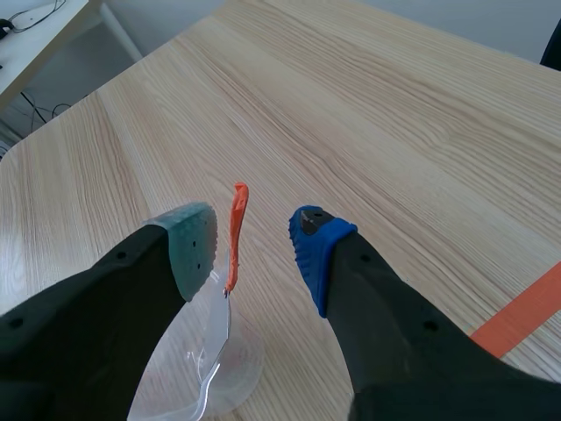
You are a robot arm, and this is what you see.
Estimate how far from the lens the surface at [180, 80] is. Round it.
Looks like 21 inches.
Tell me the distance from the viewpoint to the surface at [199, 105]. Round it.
19 inches.
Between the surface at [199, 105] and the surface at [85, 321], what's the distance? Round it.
About 17 inches.
